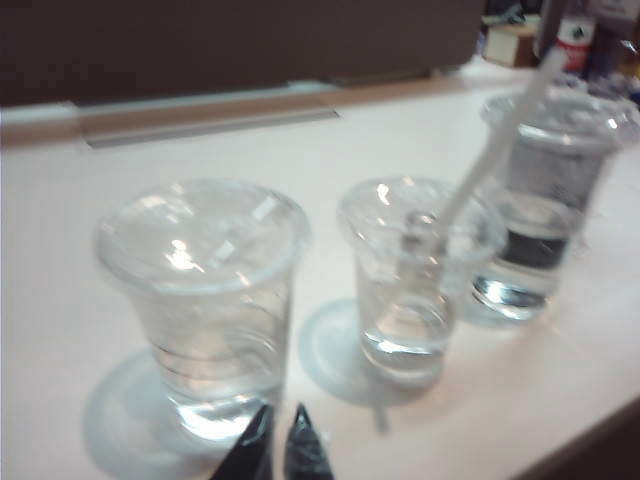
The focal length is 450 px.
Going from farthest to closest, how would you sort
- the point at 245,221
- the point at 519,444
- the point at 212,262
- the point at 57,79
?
1. the point at 57,79
2. the point at 519,444
3. the point at 245,221
4. the point at 212,262

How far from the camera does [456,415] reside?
0.281 meters

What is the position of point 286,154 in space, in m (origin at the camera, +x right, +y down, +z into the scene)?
(-0.057, -0.116, 0.609)

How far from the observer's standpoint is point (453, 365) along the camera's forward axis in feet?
1.030

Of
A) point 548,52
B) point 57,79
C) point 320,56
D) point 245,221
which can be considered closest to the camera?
point 245,221

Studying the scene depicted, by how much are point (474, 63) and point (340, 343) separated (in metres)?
1.049

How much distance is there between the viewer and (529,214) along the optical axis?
0.301m

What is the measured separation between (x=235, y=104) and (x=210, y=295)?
65.5cm

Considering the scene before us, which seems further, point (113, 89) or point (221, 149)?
point (113, 89)

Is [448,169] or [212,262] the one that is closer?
[212,262]

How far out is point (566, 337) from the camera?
0.341m

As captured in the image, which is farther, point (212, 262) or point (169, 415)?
point (169, 415)

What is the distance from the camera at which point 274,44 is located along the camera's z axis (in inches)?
30.49

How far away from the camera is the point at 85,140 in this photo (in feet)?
2.019

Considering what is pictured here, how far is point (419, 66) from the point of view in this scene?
948 mm

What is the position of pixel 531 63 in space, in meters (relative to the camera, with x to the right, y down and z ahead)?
(0.501, -0.438, 1.126)

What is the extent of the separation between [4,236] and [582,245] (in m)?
0.549

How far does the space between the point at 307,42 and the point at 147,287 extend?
72.2cm

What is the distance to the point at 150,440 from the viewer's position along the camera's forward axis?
25.9cm

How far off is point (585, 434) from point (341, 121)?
568 millimetres

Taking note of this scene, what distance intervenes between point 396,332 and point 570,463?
13.0 centimetres

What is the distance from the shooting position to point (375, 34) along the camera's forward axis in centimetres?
85.8

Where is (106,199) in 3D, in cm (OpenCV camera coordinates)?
(-23.6, -4.4, 48.5)
